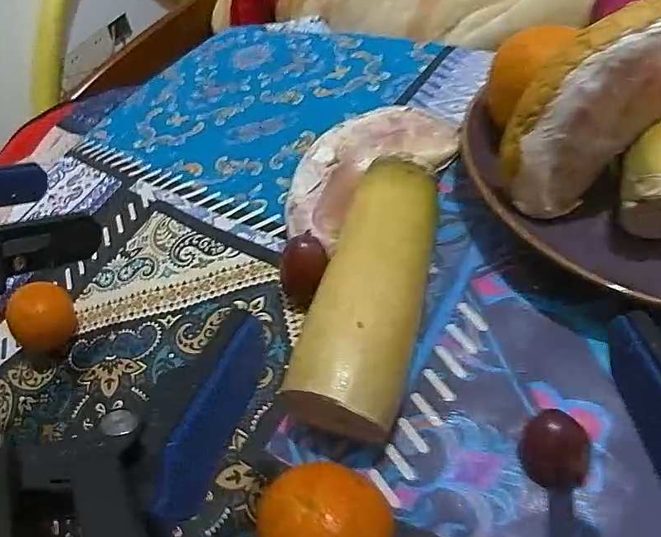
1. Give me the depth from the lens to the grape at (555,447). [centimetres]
14 centimetres.
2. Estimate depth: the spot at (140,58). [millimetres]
627 millimetres.
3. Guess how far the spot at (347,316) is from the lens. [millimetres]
159 millimetres.
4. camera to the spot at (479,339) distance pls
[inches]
7 inches.
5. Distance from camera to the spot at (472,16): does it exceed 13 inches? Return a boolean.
True
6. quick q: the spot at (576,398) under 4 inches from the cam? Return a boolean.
False
